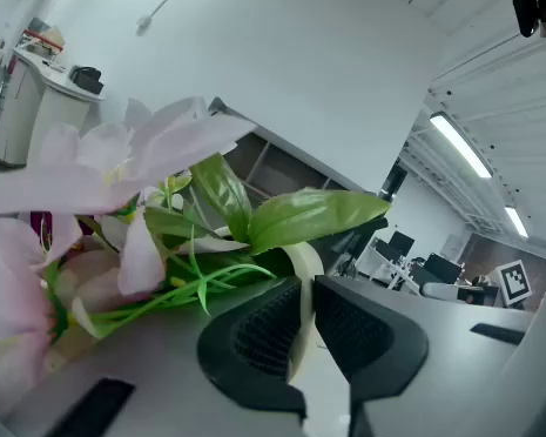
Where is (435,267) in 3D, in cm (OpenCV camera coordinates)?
(223.7, 80.5, 190.0)

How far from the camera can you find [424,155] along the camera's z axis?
7.479 feet

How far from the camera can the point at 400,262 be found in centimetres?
271.4

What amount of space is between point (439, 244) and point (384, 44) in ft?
15.819

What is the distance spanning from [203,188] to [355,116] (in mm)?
990

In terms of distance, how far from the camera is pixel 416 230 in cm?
333.4

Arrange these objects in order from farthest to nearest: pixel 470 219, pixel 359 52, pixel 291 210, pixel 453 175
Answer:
pixel 470 219
pixel 453 175
pixel 359 52
pixel 291 210

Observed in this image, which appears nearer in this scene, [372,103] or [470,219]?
[372,103]

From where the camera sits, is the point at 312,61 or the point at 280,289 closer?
the point at 280,289

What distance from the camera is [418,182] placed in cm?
308.6

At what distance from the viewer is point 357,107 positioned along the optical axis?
77.7 cm

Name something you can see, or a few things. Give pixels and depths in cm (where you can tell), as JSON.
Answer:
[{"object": "flowers", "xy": [107, 221]}, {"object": "cream pot", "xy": [303, 298], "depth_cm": 11.0}]

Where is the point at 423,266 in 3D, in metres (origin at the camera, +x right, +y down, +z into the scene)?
(2.241, 0.834, 2.141)

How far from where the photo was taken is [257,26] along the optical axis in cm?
69.4

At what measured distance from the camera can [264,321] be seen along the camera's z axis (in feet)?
0.266

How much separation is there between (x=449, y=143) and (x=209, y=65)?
309.0 centimetres

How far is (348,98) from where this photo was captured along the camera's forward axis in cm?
76.9

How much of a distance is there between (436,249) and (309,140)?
4820mm
